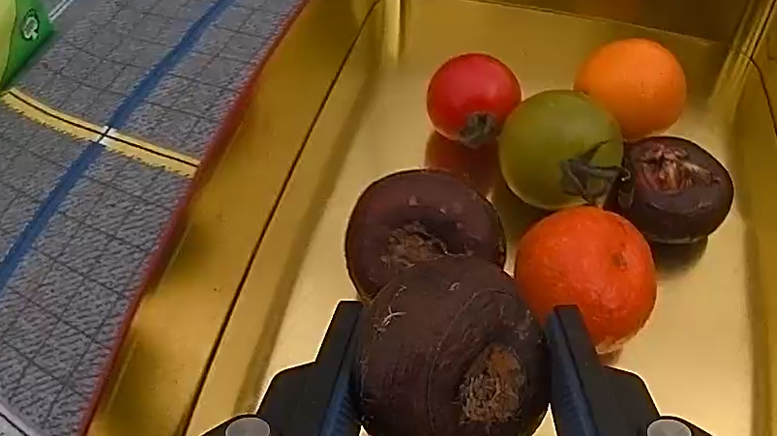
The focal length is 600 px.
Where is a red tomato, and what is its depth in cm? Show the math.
Location: (473, 96)
Edge pixels: (440, 137), (498, 59)
Span in the image = sqrt((498 - 440)**2 + (137 - 59)**2) = 97 px
Actual span ~ 3.1 cm
Depth = focal length * actual span / span in the image = 600 * 3.1 / 97 = 19.2 cm
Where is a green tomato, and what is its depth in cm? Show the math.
Location: (560, 149)
Edge pixels: (498, 153), (622, 147)
Span in the image = sqrt((622 - 498)**2 + (153 - 147)**2) = 124 px
Actual span ~ 3.7 cm
Depth = focal length * actual span / span in the image = 600 * 3.7 / 124 = 17.9 cm
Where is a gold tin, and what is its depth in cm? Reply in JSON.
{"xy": [299, 52], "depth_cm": 17.9}
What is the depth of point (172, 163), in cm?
19.7
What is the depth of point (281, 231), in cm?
17.8
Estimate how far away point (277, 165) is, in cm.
17.9
